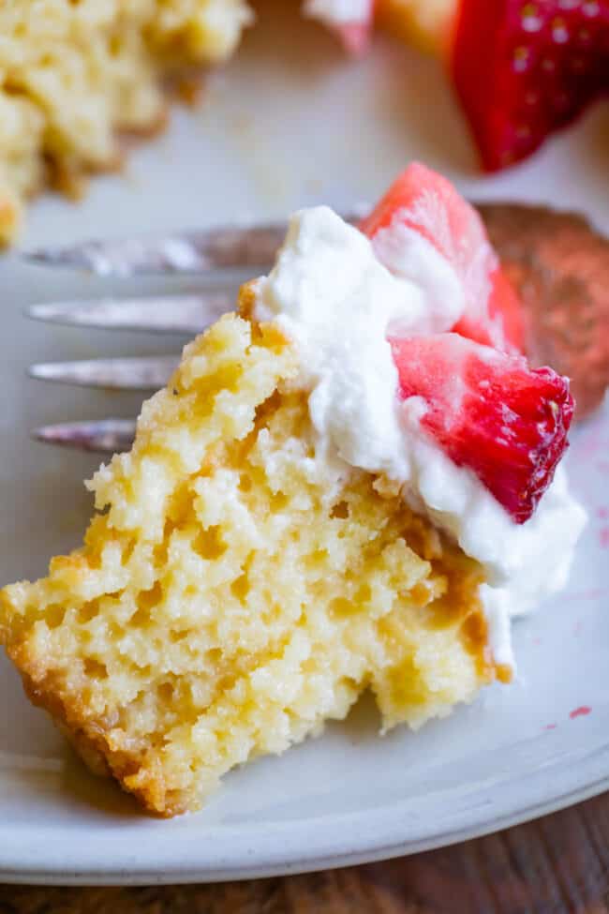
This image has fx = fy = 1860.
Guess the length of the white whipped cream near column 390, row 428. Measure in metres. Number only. 0.052
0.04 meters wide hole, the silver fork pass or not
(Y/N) Y
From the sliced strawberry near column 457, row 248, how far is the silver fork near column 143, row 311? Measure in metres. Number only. 0.049
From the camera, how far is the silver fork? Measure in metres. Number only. 0.256
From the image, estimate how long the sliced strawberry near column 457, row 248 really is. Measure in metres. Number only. 0.026
